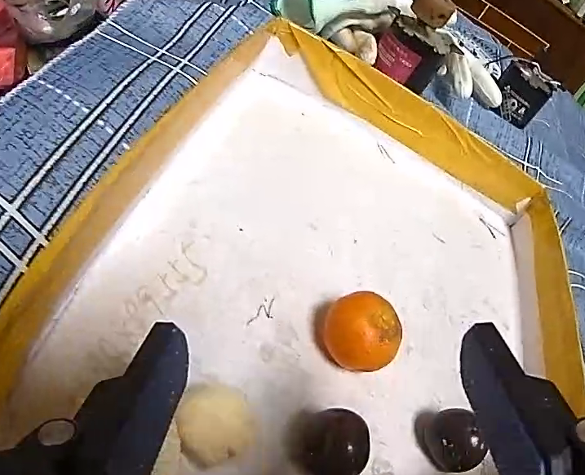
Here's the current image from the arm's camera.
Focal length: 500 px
Input: Between point x=379, y=30 and point x=73, y=182, what's closest to the camera?
Output: point x=73, y=182
Input: How much extra depth does point x=421, y=83 have over point x=203, y=309?
Output: 21cm
Input: Is point x=166, y=215 more in the foreground than point x=578, y=54? (Y/N)
Output: Y
Input: What distance is point x=525, y=5 from the camera at?
Output: 106cm
Input: Distance, point x=379, y=30 to point x=578, y=54?
Output: 101cm
